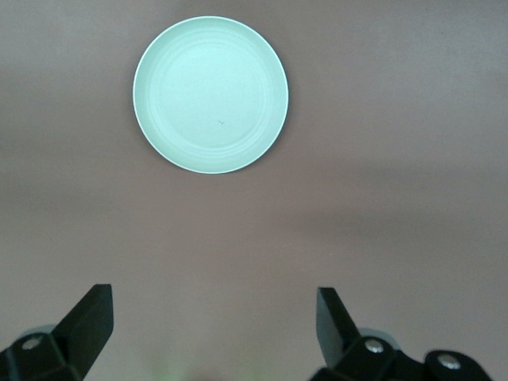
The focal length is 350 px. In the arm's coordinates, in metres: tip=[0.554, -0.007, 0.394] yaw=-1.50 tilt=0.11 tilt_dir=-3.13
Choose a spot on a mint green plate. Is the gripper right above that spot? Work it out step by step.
Mint green plate: at (211, 85)
Spot straight below the gripper: (232, 150)
Offset right in the image ≈ -0.029 m
Offset up in the image ≈ 0.099 m
Image right, in the arm's axes = (cos(yaw), sin(yaw)) = (cos(-1.50), sin(-1.50)) = (0.071, -0.997)
Image up, in the arm's axes = (-sin(yaw), cos(yaw)) = (0.997, 0.071)
Move = offset right · image right + offset up · image up = -0.029 · (0.071, -0.997) + 0.099 · (0.997, 0.071) = (0.097, 0.036) m
Target = tip + move = (0.554, -0.007) + (0.097, 0.036) = (0.651, 0.029) m
Length of the move = √(0.097² + 0.036²) = 0.103 m
Lined up (within 0.02 m)? 0.103 ≥ 0.02, so no
